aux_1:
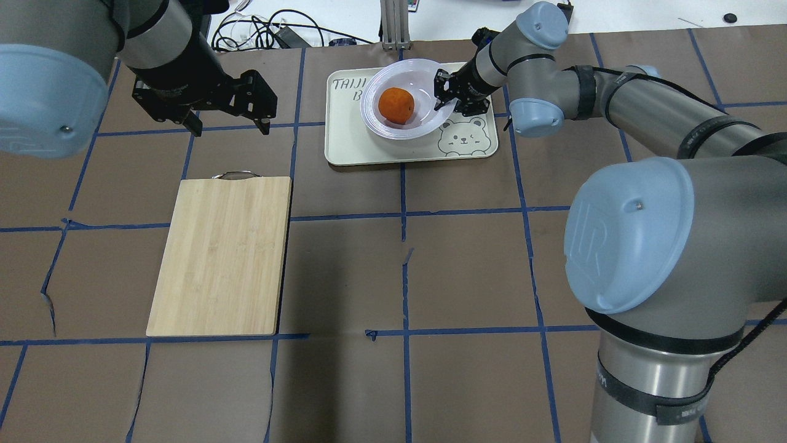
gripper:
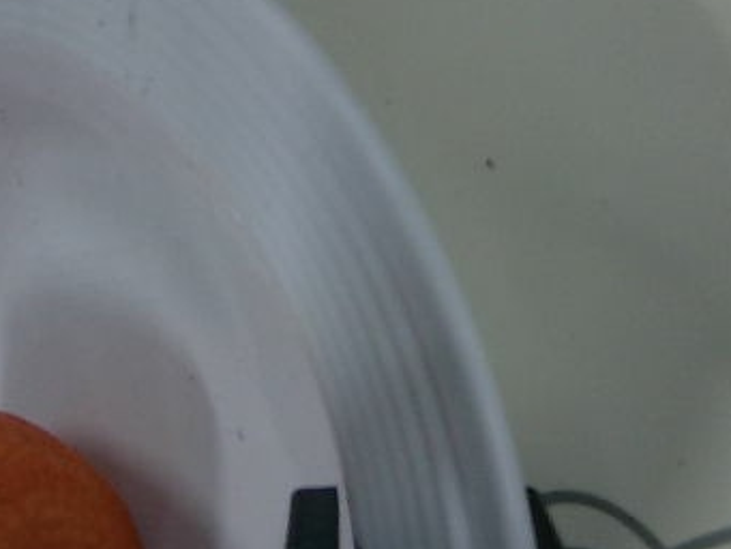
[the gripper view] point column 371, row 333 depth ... 133 millimetres.
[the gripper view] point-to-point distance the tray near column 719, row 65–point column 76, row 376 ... 144 millimetres.
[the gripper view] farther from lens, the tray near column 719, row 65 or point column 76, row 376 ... Point column 76, row 376.
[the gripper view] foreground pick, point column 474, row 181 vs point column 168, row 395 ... Point column 474, row 181.
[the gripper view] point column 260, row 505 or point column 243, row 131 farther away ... Point column 260, row 505.
